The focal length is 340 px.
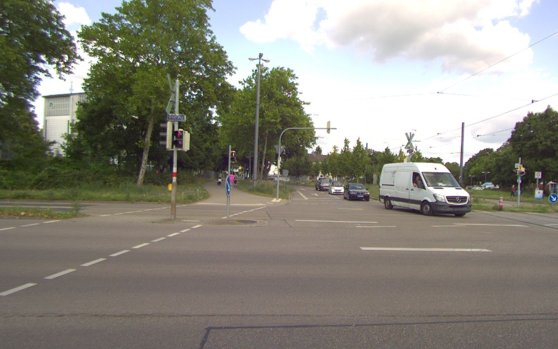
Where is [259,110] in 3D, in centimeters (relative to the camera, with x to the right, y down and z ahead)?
(-201, -639, 3572)

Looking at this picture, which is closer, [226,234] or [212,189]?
[226,234]

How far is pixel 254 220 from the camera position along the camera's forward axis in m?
10.9

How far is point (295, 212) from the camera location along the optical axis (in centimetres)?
1418

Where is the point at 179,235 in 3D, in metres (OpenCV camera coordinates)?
(-2.29, 1.37, 8.01)

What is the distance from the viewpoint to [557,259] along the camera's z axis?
6538 millimetres

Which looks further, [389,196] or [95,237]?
[389,196]

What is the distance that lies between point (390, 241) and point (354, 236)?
0.91 m

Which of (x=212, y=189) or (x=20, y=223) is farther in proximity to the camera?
(x=212, y=189)

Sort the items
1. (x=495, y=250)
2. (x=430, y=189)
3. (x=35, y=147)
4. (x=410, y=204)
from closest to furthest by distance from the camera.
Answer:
(x=495, y=250) < (x=430, y=189) < (x=410, y=204) < (x=35, y=147)

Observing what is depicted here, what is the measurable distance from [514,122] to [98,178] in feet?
177

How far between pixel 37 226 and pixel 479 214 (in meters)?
17.1

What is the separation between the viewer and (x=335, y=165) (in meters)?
57.7

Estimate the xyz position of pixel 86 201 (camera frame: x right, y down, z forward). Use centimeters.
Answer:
(-956, 130, 1731)

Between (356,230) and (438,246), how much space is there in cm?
254

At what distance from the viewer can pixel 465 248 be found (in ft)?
24.2

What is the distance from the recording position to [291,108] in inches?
1500

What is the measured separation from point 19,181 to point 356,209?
73.8ft

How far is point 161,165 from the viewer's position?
39.2 meters

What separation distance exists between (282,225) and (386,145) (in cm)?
5340

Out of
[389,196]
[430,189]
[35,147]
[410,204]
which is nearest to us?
[430,189]

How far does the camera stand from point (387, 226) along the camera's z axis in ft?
34.7

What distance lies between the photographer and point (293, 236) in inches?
327
